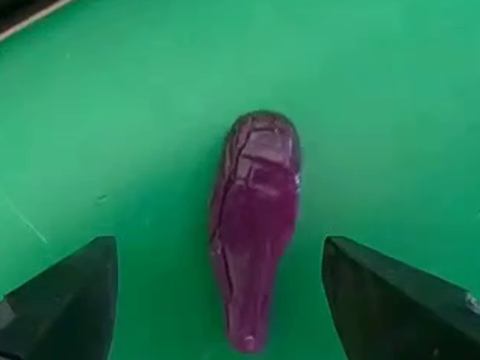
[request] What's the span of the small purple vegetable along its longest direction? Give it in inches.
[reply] Measured end to end, the small purple vegetable is approximately 2.1 inches.
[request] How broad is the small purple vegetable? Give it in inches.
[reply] The width across the small purple vegetable works out to 0.8 inches.
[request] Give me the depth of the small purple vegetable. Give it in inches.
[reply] From the look of it, the small purple vegetable is 4.4 inches from the camera.
